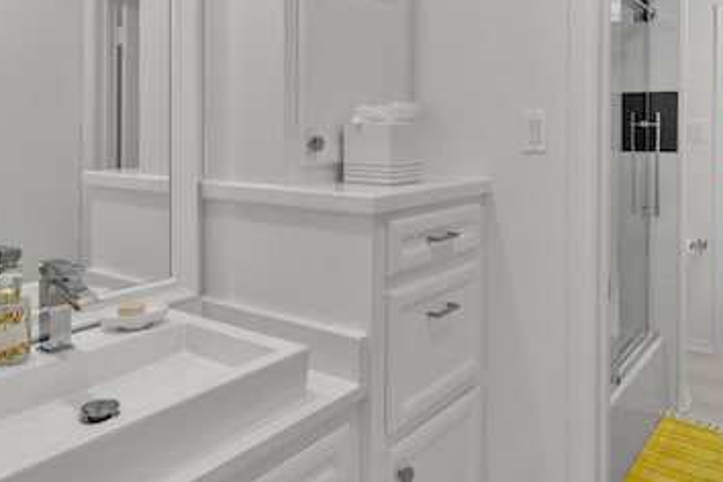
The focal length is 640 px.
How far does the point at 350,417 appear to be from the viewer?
1476mm

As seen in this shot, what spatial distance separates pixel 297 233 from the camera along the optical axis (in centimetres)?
158

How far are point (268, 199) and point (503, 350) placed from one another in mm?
806

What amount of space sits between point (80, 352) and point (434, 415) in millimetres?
854

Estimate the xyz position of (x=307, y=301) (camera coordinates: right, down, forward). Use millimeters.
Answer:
(-125, 139, 1581)

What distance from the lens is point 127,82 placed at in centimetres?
165

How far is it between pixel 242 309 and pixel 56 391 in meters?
0.46

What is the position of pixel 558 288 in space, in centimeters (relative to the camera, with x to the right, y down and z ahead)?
(54, 13, 174)

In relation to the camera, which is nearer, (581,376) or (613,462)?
(581,376)

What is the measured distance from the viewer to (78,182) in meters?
1.61

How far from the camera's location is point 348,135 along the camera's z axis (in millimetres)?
1721

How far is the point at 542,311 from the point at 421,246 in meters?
0.44

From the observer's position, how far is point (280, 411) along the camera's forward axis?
52.9 inches

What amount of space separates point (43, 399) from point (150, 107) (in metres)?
0.74

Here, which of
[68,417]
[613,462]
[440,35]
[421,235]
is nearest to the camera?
[68,417]

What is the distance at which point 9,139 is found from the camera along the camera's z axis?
58.4 inches

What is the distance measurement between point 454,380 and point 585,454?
399mm

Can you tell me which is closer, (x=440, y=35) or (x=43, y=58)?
(x=43, y=58)

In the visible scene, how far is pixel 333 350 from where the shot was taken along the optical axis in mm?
1518

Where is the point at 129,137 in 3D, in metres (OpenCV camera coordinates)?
(-0.59, -0.27, 1.67)

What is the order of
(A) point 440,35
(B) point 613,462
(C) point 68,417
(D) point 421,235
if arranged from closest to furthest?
1. (C) point 68,417
2. (D) point 421,235
3. (A) point 440,35
4. (B) point 613,462

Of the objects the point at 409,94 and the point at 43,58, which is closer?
the point at 43,58

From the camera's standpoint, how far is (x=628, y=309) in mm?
2972
